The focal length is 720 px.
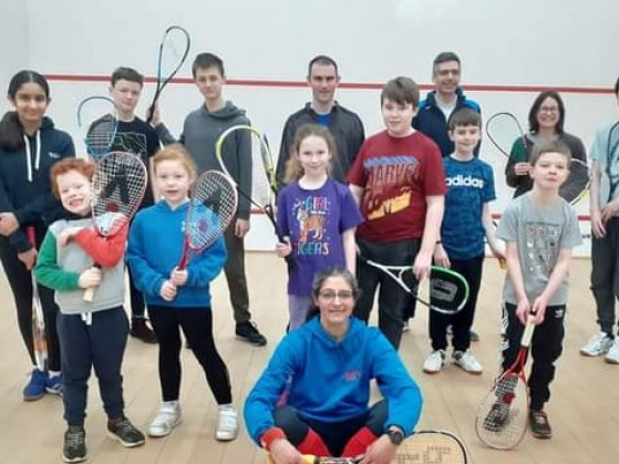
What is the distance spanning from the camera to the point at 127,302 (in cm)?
406

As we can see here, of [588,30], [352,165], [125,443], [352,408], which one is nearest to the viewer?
[352,408]

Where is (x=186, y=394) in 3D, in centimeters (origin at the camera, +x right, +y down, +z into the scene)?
(-46, 61, 270)

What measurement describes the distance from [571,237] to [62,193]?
60.9 inches

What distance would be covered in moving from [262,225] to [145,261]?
335cm

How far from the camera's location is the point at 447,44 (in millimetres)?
5317

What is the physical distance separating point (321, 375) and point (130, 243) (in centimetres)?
75

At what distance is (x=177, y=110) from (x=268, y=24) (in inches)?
35.9

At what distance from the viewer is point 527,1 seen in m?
5.24

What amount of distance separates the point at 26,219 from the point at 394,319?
4.29ft

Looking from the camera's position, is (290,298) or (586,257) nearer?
(290,298)

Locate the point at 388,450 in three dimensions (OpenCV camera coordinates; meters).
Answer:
(0.19, 0.53, 1.73)

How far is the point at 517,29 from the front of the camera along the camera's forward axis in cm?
528

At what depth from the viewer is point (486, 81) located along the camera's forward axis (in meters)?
5.35

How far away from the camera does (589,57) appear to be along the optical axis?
5.29 m

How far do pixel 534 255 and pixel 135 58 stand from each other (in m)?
3.87

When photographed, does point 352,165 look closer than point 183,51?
Yes

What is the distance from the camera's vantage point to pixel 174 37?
5.46 metres

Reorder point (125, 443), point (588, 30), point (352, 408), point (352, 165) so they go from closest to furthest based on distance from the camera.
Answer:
point (352, 408), point (125, 443), point (352, 165), point (588, 30)

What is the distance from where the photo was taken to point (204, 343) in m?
2.29

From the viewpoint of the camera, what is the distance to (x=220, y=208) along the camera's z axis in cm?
224

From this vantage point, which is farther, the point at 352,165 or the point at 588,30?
the point at 588,30

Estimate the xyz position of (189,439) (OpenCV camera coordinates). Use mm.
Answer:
(-386, 669, 2318)
